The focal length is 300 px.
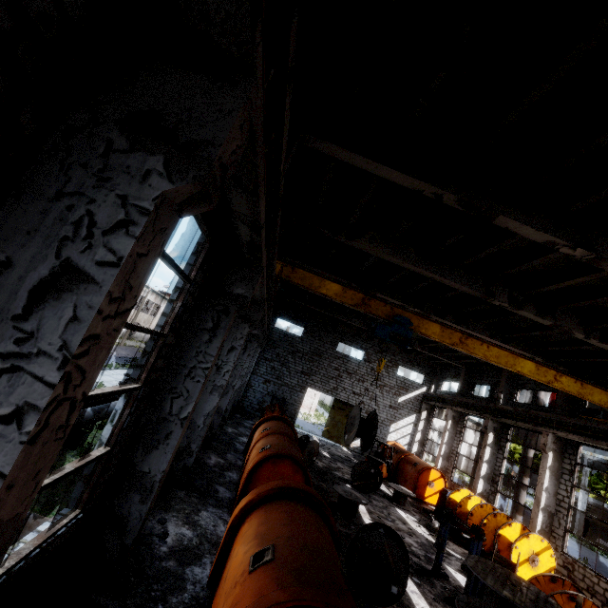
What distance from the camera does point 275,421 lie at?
593 inches

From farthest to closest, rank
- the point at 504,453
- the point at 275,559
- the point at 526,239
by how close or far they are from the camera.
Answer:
the point at 504,453
the point at 526,239
the point at 275,559

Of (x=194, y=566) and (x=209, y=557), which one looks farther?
(x=209, y=557)

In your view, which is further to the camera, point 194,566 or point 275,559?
point 194,566

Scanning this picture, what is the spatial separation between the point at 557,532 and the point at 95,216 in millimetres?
22142

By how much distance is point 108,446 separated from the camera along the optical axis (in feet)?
16.5

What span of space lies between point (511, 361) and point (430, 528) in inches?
348

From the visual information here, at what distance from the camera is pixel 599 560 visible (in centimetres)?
2445

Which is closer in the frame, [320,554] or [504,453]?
[320,554]

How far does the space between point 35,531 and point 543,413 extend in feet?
69.8

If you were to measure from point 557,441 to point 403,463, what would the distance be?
9.59 m

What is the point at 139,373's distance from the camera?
17.4ft

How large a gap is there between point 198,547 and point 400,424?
2511 centimetres

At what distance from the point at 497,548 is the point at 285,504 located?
11364mm

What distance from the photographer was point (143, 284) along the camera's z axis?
7.33ft

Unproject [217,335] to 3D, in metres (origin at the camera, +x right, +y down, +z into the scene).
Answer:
(-1.81, 0.66, 6.34)

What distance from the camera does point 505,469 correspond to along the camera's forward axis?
55.6 meters

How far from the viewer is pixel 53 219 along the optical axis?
1.88m

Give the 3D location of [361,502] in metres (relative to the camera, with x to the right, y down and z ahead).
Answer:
(2.39, 8.23, 12.63)

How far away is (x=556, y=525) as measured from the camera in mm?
14984

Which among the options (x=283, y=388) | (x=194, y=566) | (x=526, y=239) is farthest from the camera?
(x=283, y=388)

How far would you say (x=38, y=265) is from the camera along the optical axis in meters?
1.82

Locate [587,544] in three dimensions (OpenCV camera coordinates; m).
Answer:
(26.40, 22.42, 28.30)
